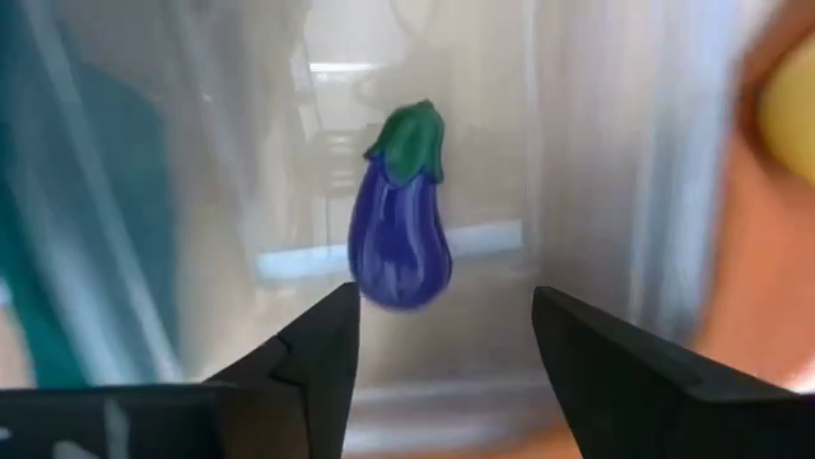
Q: In this picture, how far from the camera is the purple eggplant at column 401, row 217? Roughly is fine. Reply in plain English.
A: Depth: 132 millimetres.
Q: How far up or down in the gripper frame must the TCP shift to be aligned with the purple eggplant at column 401, row 217? Roughly is fine. Reply in plain English.
A: Nudge it 14 millimetres up.
Q: I need to line up with the purple eggplant at column 401, row 217. How far sideways? Roughly is fine. Reply in plain English.
A: 11 millimetres left or so.
